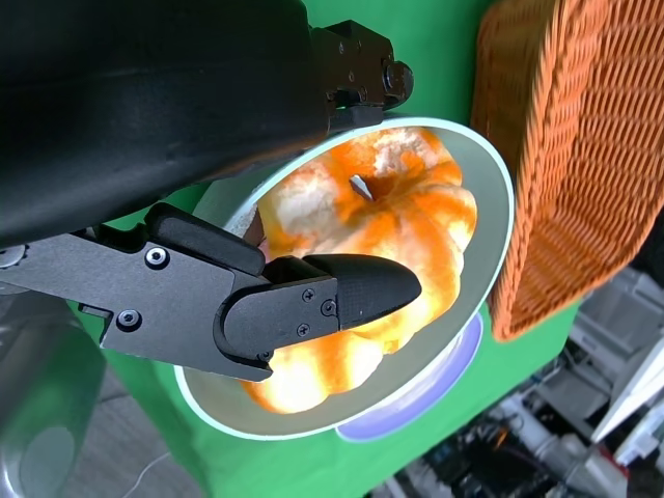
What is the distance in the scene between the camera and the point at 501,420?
244.7 centimetres

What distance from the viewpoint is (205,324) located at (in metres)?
0.11

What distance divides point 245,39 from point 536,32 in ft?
0.60

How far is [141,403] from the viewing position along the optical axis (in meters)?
0.32

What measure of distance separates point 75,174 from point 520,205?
24.9cm

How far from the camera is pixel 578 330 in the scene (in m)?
1.26

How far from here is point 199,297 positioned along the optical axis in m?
0.11

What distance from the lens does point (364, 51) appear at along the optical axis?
0.14m

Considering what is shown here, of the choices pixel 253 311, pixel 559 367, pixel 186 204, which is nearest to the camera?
pixel 253 311

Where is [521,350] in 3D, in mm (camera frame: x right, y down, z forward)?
(281, 154, 626)

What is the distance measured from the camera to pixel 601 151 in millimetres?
371

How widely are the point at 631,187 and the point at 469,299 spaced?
0.22m

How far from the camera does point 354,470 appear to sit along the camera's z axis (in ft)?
1.92

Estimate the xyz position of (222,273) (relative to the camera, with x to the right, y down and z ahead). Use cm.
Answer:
(-3.2, 0.6, 11.0)

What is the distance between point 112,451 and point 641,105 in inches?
63.04

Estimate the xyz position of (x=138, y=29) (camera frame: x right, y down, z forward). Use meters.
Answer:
(-0.036, -0.040, 0.072)

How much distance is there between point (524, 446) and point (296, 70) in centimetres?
283.7

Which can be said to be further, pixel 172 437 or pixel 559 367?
pixel 559 367

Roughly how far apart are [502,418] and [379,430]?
231.1cm

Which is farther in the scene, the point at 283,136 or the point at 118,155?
the point at 283,136

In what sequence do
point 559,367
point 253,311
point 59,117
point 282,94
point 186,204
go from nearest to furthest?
1. point 59,117
2. point 282,94
3. point 253,311
4. point 186,204
5. point 559,367

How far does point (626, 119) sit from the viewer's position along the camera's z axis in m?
0.34

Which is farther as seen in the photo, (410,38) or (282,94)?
(410,38)
